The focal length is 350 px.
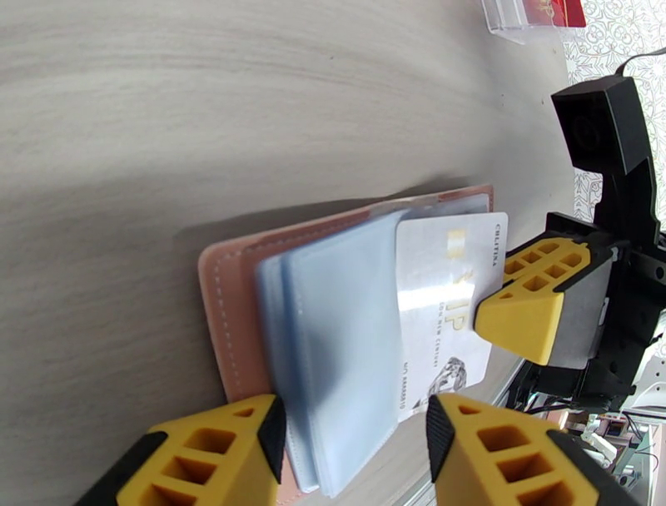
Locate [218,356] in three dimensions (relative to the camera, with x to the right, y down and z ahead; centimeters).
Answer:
(-3.1, 2.7, 8.0)

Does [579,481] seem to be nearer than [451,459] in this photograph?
Yes

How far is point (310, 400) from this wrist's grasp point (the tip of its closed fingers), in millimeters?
13

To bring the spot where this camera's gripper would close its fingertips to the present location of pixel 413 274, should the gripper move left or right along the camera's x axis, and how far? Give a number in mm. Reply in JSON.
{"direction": "right", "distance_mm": 22}

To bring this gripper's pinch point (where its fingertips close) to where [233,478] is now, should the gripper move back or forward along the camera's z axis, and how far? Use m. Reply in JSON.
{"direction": "back", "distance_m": 0.039}

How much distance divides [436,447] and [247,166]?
3.52 inches

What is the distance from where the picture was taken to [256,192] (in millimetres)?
88

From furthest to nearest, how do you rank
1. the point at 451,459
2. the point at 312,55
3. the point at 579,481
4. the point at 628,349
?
1. the point at 628,349
2. the point at 312,55
3. the point at 451,459
4. the point at 579,481

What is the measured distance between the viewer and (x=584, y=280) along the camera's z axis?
0.121 m

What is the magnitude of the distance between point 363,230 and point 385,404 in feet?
0.226

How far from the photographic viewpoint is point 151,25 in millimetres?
58

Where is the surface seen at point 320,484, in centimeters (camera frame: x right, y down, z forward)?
(-0.8, 8.7, 10.5)

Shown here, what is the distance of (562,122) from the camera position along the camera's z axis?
0.458ft

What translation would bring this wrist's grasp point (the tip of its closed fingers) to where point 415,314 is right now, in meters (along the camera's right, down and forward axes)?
(0.024, -0.024, 0.036)

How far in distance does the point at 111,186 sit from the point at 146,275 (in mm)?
21

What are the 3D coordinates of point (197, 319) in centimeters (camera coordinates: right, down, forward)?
(-3.5, 1.8, 7.9)

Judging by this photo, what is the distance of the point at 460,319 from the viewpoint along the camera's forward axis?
0.453 ft

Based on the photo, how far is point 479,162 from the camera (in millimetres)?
189

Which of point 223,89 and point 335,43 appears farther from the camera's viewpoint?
point 335,43

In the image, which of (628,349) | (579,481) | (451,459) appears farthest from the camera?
(628,349)

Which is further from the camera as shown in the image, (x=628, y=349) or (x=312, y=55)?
(x=628, y=349)

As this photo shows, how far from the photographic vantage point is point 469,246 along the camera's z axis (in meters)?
0.132

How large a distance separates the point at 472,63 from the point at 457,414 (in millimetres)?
186

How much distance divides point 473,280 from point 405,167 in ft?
0.175

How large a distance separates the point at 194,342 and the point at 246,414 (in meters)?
0.022

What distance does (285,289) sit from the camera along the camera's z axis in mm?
85

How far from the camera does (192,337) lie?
78 mm
